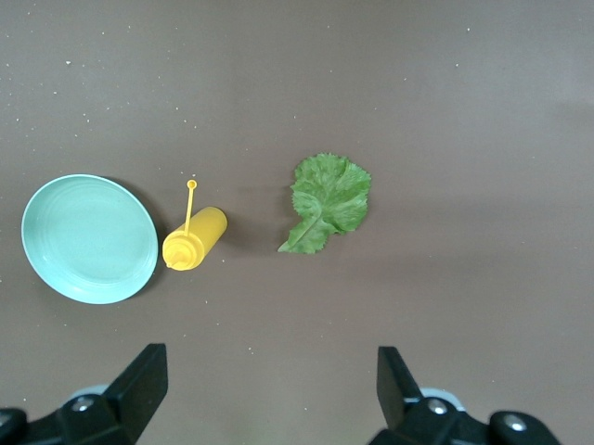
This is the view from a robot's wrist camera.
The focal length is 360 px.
Before the grasp: does the plate fit within a 10 centimetres grip aperture?

nope

Between the yellow squeeze bottle at pixel (187, 246) and the plate at pixel (87, 232), how far is it, in centimetres?

Approximately 24.5 centimetres.

Depth estimate for the green lettuce leaf, please. I need it in centimetres.

It's 52.0 centimetres away.

